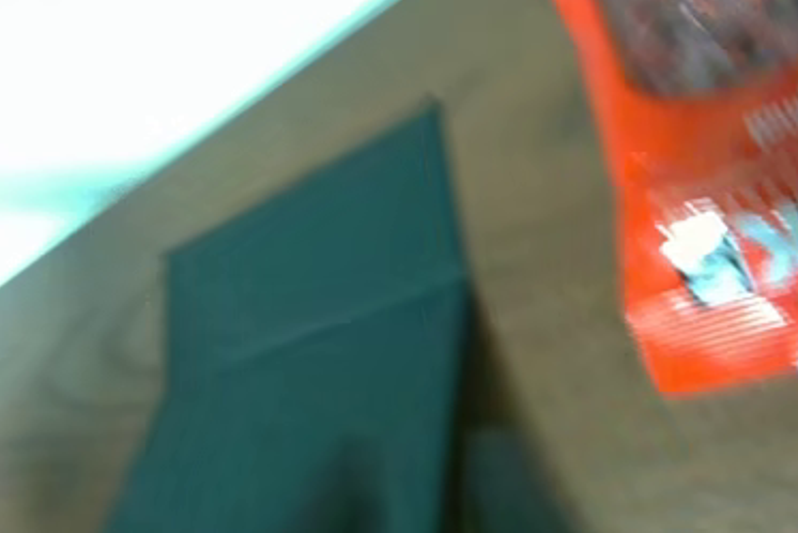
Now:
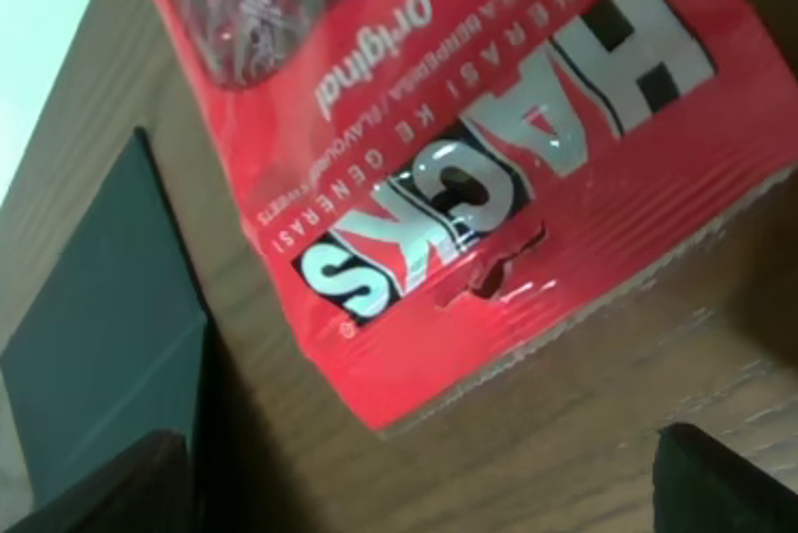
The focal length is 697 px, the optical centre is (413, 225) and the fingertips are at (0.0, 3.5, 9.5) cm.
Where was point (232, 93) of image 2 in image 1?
[643, 97]
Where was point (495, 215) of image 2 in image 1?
out of view
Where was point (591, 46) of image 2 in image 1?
out of view
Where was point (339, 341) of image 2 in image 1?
[664, 311]
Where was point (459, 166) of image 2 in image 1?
out of view
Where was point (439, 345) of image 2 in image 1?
[777, 338]
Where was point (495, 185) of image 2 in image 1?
out of view
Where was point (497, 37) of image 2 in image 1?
out of view
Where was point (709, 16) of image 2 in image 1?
out of view
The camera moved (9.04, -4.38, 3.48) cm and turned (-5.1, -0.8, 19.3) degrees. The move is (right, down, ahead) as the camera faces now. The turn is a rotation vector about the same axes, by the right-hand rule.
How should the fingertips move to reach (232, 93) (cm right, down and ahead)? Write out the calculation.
Match in image 1: (643, 97)
Lens distortion: small
With the camera's turn undone = (643, 97) rotated by (5.1, 0.8, -19.3) degrees = (592, -41)
Disparity in x = 592 − 232 = 360 px
Pixels from centre = 592 − 413 = 179 px
Depth = (focal length × move right − pixels from centre × move ahead) / disparity = (697 × 9.04 − 179 × 3.48) / 360 = (6300.88 − 622.92) / 360 = 5677.96 / 360 = 15.8 cm
Right of the camera = (x − centre x) × depth / focal length = (232 − 413) × 15.8 / 697 = -4.1 cm
Down from the camera = (y − centre y) × depth / focal length = (93 − 225) × 15.8 / 697 = -3.0 cm
From the fingertips = (right, down, depth) − fingertips = (-4.1, -3.0, 15.8) − (0.0, 3.5, 9.5) = (-4.1, -6.5, 6.3) cm
Would the fingertips close on that exact spot? no
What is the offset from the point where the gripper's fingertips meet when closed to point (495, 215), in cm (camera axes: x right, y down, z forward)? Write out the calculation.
Match in image 1: out of view, so can't triangulate
Depth by eye ≈ 12.3 cm
Right of the camera = (x − centre x) × depth / focal length = (495 − 413) × 12.3 / 697 = 1.4 cm
Down from the camera = (y − centre y) × depth / focal length = (215 − 225) × 12.3 / 697 = -0.2 cm
From the fingertips = (right, down, depth) − fingertips = (1.4, -0.2, 12.3) − (0.0, 3.5, 9.5) = (1.4, -3.7, 2.8) cm
Would the fingertips close on that exact spot? no
